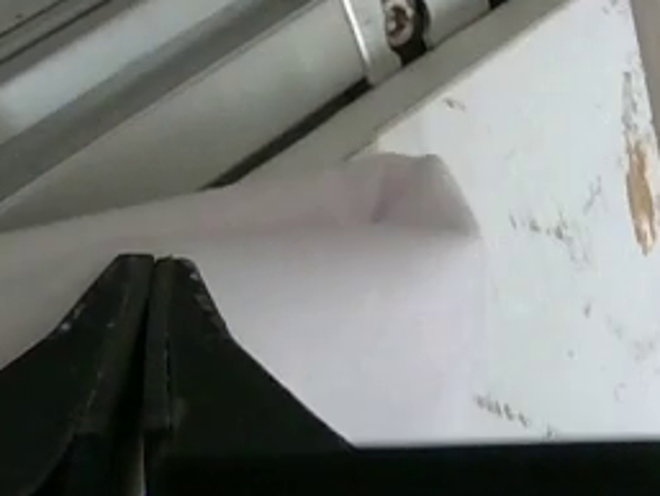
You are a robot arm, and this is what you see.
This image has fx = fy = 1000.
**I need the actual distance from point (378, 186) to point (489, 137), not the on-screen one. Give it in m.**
Best guess: 0.048 m.

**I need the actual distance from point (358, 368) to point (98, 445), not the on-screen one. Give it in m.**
Best guess: 0.111 m.

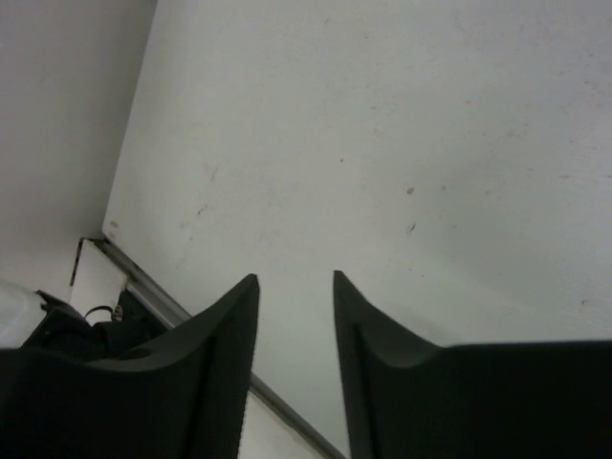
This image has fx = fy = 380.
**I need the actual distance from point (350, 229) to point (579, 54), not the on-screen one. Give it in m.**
Best guess: 0.181 m.

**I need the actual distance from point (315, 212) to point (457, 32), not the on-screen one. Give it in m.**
Best guess: 0.171 m.

